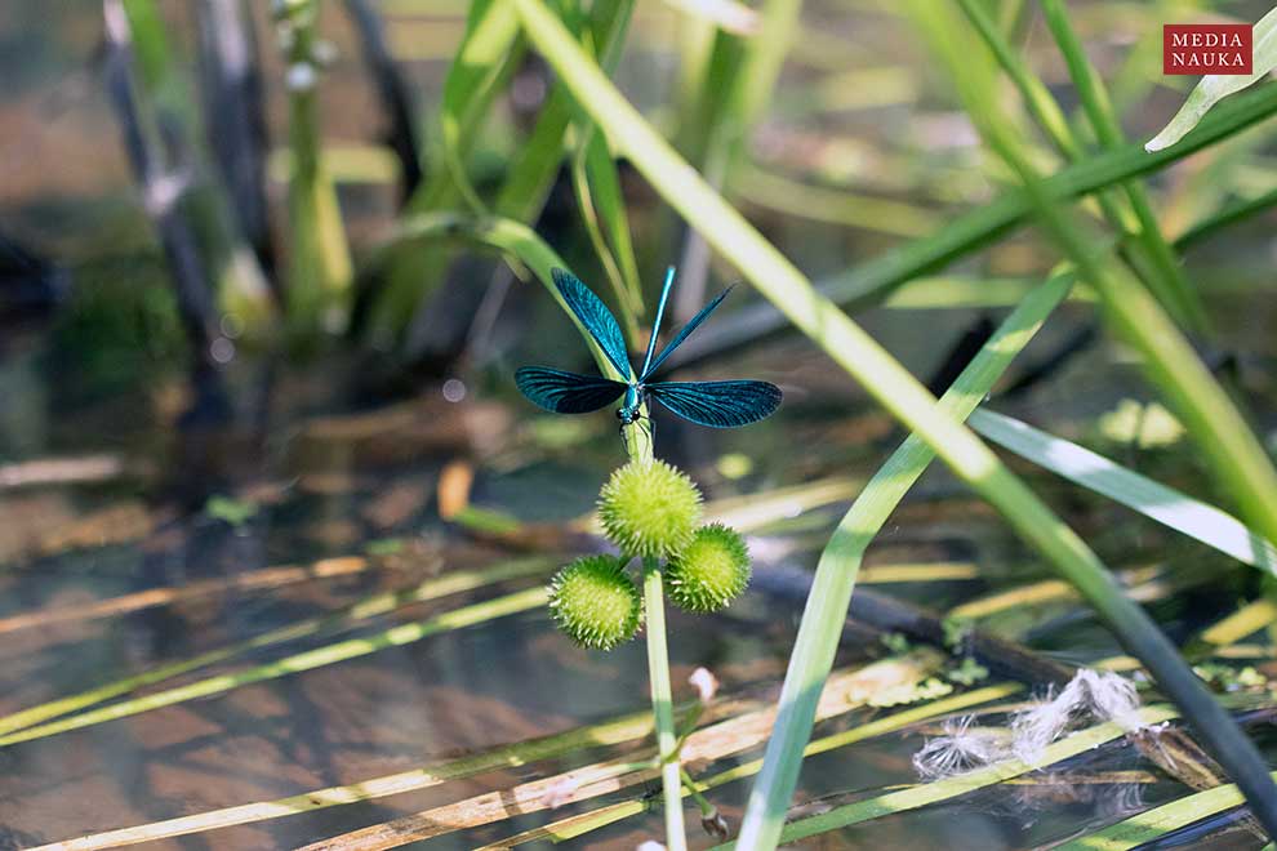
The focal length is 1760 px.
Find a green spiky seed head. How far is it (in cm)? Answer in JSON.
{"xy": [649, 508], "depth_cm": 34.8}
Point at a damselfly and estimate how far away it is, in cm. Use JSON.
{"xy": [641, 383], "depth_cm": 38.3}
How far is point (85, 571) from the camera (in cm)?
49.6
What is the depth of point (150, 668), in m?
0.453
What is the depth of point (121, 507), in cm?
52.8
